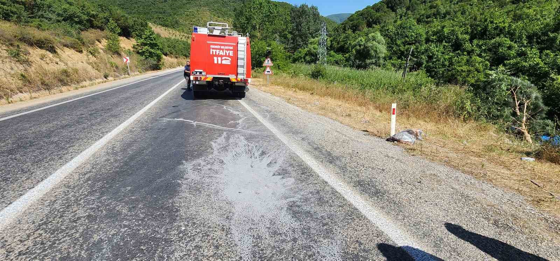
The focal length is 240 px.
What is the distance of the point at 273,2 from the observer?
54281 millimetres

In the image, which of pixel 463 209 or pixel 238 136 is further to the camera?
pixel 238 136

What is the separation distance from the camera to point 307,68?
2692cm

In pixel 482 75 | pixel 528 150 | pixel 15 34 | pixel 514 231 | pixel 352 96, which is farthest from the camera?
pixel 482 75

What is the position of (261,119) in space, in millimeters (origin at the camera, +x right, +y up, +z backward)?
(-519, 310, -6750)

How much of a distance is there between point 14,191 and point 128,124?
320cm

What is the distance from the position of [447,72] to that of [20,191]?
5120 cm

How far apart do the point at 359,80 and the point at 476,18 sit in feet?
154

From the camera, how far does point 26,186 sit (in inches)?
108

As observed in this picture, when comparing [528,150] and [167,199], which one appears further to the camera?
[528,150]

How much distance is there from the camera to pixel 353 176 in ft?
10.6

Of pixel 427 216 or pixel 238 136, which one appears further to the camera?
pixel 238 136

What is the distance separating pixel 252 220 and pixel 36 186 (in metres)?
2.53

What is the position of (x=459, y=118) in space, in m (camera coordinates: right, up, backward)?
(5.85, 0.40, -7.94)

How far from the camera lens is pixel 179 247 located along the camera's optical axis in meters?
1.88

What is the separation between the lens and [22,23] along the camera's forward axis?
2002cm

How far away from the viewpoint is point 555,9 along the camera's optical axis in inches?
1583

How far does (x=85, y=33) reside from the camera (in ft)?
96.3

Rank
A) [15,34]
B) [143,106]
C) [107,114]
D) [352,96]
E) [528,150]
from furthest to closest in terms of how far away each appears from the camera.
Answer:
[15,34], [352,96], [143,106], [107,114], [528,150]

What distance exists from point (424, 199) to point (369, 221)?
35.0 inches

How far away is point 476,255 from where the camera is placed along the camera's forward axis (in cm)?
188

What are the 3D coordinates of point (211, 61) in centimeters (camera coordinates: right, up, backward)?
(-289, 293, -1030)

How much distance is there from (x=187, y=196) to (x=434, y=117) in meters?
8.07
